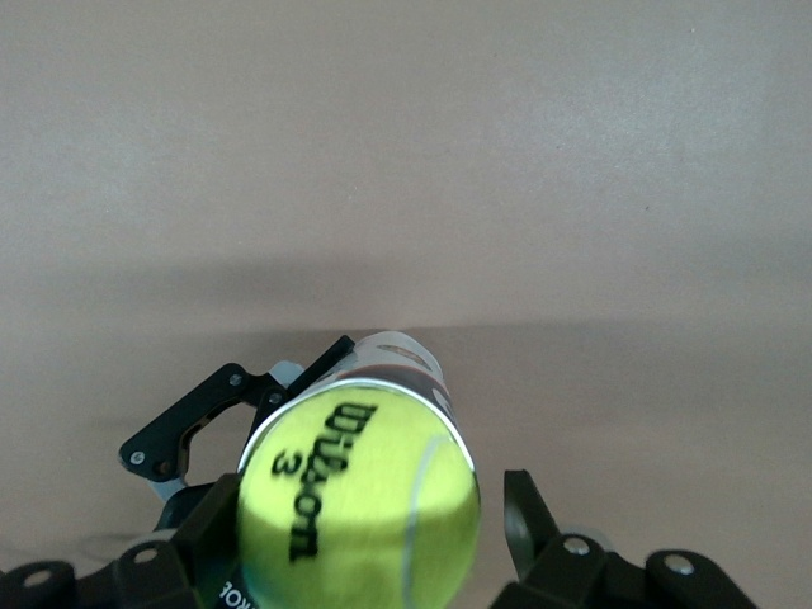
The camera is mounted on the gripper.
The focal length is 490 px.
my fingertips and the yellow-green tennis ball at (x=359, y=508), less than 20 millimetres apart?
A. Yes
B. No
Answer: B
